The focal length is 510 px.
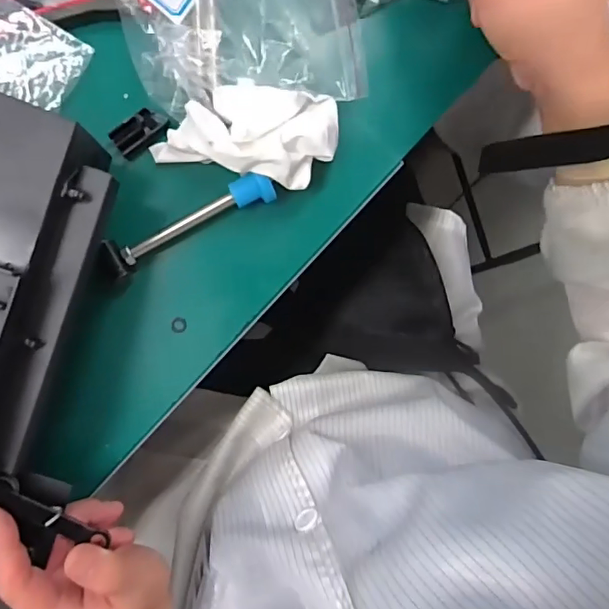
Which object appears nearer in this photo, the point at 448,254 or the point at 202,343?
the point at 202,343

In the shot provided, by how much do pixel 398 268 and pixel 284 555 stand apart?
13.10 inches

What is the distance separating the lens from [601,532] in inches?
10.00

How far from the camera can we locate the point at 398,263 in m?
0.57

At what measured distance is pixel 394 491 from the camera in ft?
1.11

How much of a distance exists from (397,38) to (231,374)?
1.341 feet

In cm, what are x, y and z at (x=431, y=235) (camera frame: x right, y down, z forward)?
(14.8, -8.1, 61.4)

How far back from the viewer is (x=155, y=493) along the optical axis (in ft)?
1.75

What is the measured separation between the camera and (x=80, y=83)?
14.08 inches

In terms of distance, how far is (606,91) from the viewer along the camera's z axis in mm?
320

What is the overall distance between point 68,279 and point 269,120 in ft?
0.57

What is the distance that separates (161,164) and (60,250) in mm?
114

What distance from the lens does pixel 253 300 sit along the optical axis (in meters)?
0.39

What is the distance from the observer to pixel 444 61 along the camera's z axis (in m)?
0.40

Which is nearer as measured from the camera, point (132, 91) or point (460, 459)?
point (132, 91)

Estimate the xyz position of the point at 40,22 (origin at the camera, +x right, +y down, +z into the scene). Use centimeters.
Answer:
(-17.9, -19.1, 34.5)

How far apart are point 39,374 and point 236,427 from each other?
9.19 inches

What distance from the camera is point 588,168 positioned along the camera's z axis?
0.35m

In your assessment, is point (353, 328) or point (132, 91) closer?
point (132, 91)

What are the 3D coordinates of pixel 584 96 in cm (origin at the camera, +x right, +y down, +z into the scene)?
(16.8, -12.5, 32.3)

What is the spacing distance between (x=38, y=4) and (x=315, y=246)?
0.25m

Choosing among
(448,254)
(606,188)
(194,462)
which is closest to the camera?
(606,188)

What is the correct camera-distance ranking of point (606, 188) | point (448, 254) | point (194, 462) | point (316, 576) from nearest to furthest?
point (316, 576) → point (606, 188) → point (194, 462) → point (448, 254)
